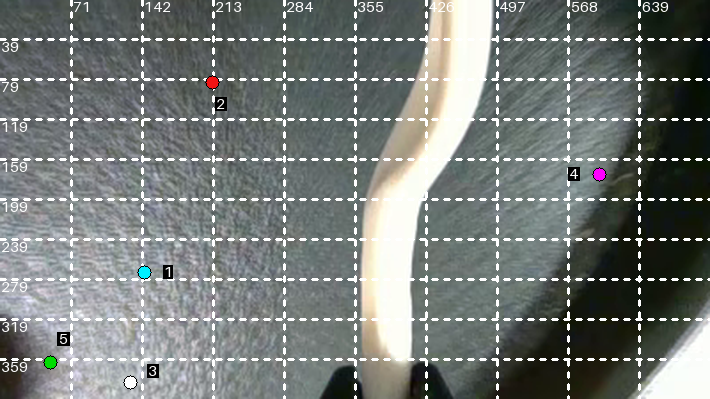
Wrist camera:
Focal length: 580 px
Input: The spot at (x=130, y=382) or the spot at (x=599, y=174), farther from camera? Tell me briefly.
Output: The spot at (x=130, y=382), by depth.
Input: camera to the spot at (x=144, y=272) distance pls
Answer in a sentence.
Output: It's about 117 mm away.
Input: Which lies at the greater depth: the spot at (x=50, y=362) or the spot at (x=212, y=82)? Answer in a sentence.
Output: The farther one is the spot at (x=50, y=362).
